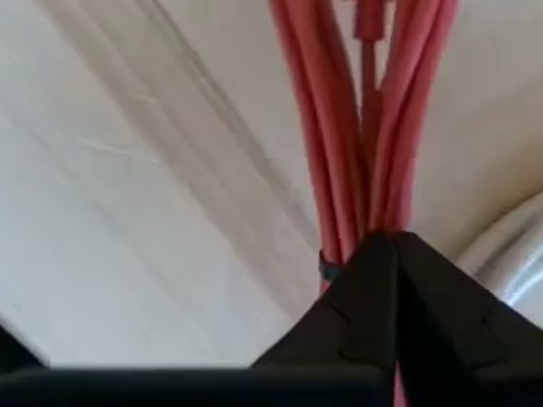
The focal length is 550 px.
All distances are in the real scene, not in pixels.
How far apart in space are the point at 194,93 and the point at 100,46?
0.025 m

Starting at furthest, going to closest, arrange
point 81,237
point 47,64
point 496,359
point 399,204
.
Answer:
point 81,237 > point 47,64 > point 399,204 > point 496,359

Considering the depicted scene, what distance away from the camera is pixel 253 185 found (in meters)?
0.156

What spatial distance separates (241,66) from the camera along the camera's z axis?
14.1cm

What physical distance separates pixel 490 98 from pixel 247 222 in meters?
0.077

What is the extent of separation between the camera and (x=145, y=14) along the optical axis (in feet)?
0.446

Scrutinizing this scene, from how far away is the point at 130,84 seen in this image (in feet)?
0.471

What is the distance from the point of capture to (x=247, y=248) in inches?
6.45

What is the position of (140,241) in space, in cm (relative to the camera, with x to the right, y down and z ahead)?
(-3.6, 1.0, 16.2)

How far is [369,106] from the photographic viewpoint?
0.348ft

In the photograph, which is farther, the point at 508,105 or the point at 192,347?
the point at 192,347

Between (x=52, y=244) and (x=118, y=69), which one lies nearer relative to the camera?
(x=118, y=69)

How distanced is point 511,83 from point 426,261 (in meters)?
0.081

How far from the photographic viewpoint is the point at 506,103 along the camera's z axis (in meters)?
0.145

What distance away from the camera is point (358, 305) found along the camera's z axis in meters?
0.074

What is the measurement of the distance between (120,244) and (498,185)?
11.1 centimetres

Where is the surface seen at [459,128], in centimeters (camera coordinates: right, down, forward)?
(5.3, -2.1, 14.8)
